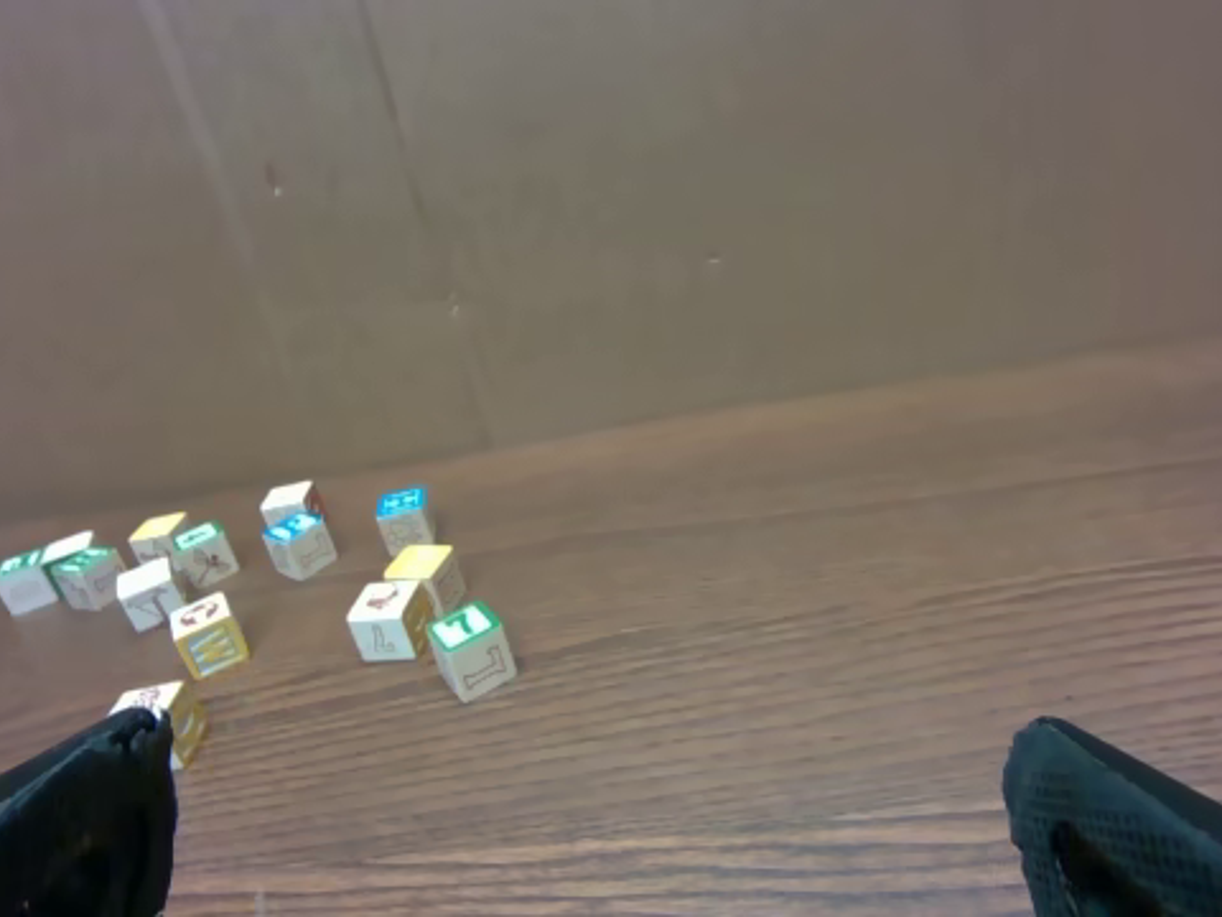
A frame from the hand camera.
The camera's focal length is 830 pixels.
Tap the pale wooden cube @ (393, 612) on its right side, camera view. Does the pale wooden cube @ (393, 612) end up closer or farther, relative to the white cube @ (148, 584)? Closer.
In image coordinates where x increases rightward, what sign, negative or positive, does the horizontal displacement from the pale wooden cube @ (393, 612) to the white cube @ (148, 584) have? Negative.
